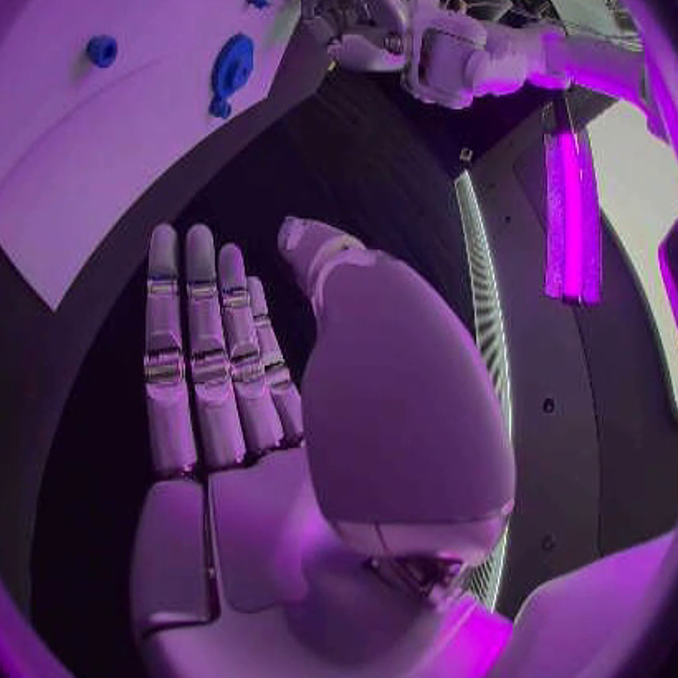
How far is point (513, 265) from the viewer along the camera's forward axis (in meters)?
1.515

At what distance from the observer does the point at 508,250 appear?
1597 mm

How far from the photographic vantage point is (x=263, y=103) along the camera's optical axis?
0.985 ft

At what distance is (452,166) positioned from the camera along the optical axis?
239.5cm

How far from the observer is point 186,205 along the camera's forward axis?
271 mm

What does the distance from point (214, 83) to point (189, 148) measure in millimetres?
70

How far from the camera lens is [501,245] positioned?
5.486 ft

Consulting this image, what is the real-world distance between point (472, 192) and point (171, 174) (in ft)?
9.914

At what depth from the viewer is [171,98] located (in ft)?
0.351

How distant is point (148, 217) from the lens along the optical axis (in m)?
0.183

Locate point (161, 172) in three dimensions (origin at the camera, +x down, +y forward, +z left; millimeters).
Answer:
(-137, 158, 185)

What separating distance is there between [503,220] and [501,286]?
66.7 centimetres

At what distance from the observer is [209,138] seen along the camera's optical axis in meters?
0.217

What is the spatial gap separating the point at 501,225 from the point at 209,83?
8.011 feet

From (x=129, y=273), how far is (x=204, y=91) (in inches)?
7.78

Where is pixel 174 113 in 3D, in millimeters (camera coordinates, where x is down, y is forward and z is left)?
(-163, 123, 148)

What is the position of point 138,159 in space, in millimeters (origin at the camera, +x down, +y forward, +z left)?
(-120, 115, 171)
